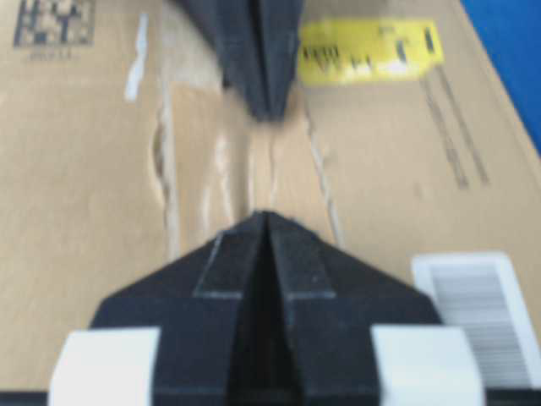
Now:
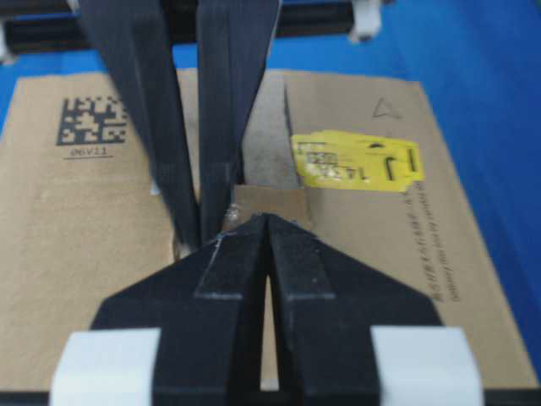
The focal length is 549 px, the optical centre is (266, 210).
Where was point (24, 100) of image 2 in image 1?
out of view
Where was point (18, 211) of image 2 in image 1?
out of view
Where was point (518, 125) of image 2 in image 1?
out of view
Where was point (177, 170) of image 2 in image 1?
moved
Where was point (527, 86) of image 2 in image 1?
out of view
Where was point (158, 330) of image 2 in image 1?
on the gripper
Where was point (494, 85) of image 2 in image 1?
out of view
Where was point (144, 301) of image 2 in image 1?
on the gripper
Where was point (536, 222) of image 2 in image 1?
out of view
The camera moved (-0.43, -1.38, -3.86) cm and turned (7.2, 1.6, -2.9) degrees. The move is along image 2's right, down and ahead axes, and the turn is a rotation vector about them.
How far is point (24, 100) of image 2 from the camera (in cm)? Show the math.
Match in image 1: out of view, so can't triangulate
Estimated depth ≈ 25.7 cm
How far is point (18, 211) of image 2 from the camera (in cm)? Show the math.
Match in image 1: out of view, so can't triangulate
Estimated depth ≈ 21.8 cm
